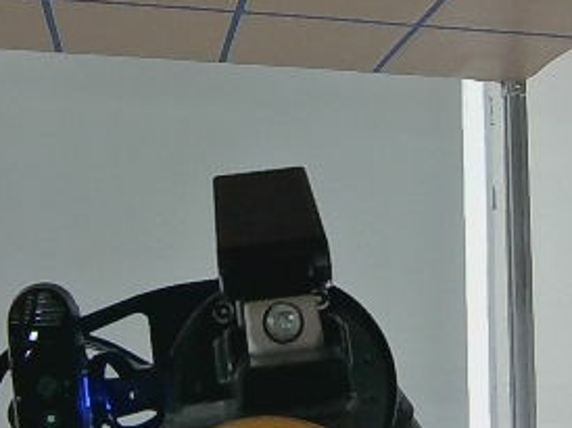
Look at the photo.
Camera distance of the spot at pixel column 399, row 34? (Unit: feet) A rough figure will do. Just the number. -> 4
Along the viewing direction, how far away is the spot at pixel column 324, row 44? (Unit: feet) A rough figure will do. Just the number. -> 4
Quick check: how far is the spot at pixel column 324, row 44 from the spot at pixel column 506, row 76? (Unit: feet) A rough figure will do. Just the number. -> 1
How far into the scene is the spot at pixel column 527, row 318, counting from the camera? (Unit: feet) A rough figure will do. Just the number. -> 5
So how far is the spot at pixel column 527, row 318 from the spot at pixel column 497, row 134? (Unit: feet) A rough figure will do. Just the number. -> 1
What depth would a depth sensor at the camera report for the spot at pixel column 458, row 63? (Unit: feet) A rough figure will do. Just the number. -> 5
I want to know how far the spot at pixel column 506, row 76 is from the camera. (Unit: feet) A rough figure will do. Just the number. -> 5
